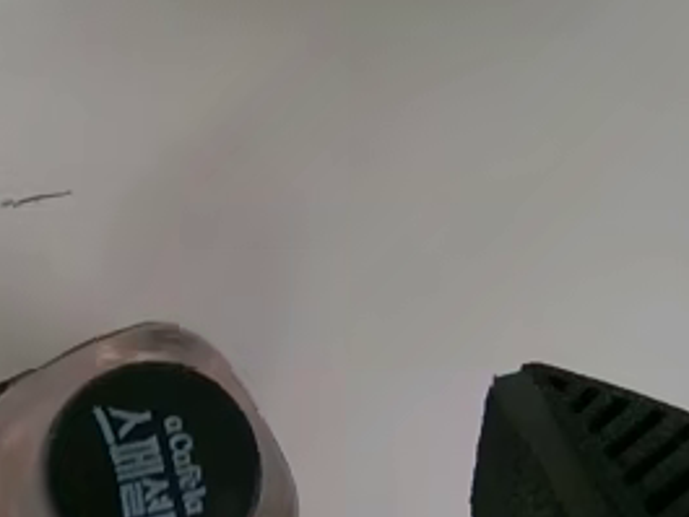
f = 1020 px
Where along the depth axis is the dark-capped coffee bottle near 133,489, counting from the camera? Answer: 17.0 cm
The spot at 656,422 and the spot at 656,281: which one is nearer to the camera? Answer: The spot at 656,422
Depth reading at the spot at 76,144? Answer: 35.1 cm
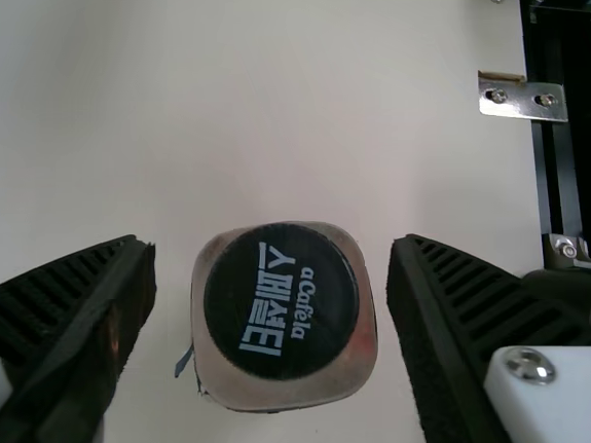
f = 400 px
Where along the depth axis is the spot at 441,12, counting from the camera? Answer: 32.1 cm
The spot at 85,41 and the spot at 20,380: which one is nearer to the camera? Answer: The spot at 20,380
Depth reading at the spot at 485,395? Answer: 6.9 cm
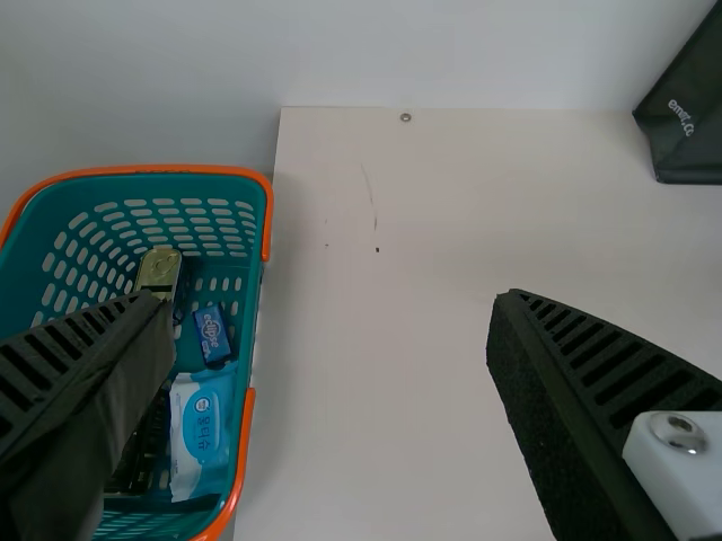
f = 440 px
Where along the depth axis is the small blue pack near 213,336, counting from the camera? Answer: 57.0 cm
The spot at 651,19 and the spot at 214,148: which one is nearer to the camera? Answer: The spot at 651,19
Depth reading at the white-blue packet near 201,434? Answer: 48.5 cm
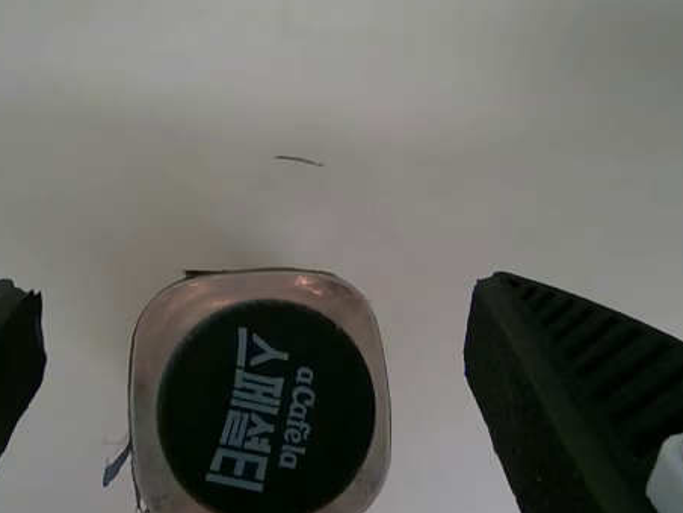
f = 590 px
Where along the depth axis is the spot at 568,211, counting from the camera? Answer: 29.9 cm
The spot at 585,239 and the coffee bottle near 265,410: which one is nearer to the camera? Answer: The coffee bottle near 265,410
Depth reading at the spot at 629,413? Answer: 8.1 cm
